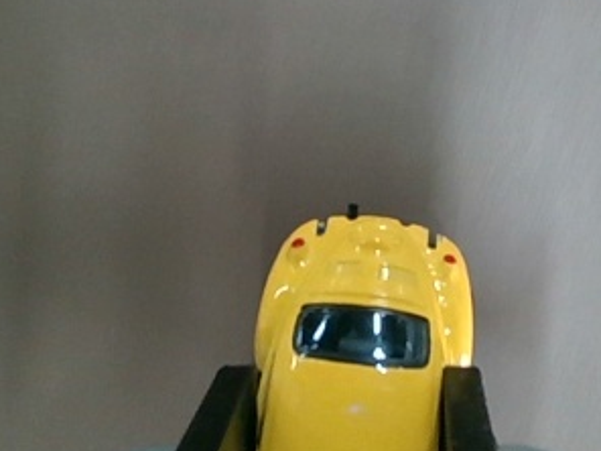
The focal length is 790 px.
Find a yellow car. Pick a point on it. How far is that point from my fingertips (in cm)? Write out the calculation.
Where the fingertips would meet: at (346, 410), depth ≈ 16.4 cm
Yellow car: at (364, 311), depth ≈ 14.4 cm
Ahead = object depth - fingertip depth = 14.4 - 16.4 = -2.0 cm
Right of the fingertips ≈ 0.5 cm
Down from the fingertips ≈ -2.6 cm
Total distance = sqrt(ahead^2 + right^2 + down^2) = sqrt((-2.0)^2 + 0.5^2 + (-2.6)^2) = 3.3 cm
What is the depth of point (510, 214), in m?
0.19
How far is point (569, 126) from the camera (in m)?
0.20
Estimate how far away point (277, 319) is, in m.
0.15
